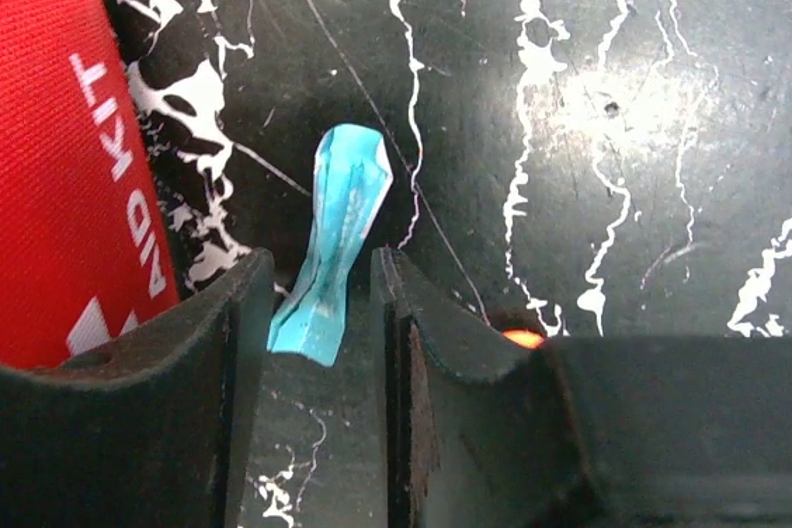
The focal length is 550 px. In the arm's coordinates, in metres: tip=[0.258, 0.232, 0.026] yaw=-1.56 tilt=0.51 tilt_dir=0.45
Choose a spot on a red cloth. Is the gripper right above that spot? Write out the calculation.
Red cloth: pixel (27, 184)
Going straight down, the gripper lands at: (325, 249)
Error right in the picture ≈ -0.031 m
Error up in the picture ≈ 0.043 m
Picture right, in the arm's axes = (cos(yaw), sin(yaw)) = (cos(-1.56), sin(-1.56)) = (0.011, -1.000)
Picture up, in the arm's axes = (-sin(yaw), cos(yaw)) = (1.000, 0.011)
Move = error right × picture right + error up × picture up = -0.031 × (0.011, -1.000) + 0.043 × (1.000, 0.011) = (0.043, 0.031) m
New position = tip + move = (0.258, 0.232) + (0.043, 0.031) = (0.301, 0.263) m
Length of the move = √(0.043² + 0.031²) = 0.053 m
Lined up (within 0.02 m)? 0.053 ≥ 0.02, so no
